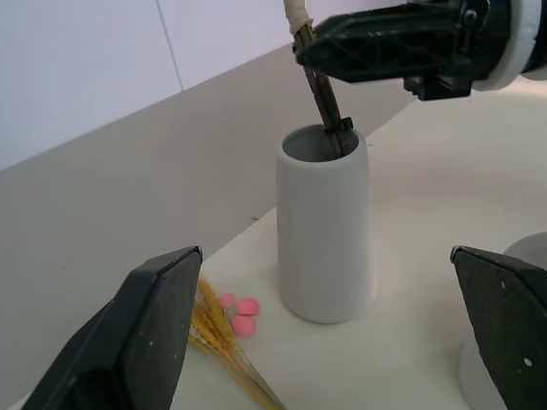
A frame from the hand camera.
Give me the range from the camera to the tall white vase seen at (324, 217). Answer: 23.7 cm
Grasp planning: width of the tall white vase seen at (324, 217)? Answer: 6.4 cm
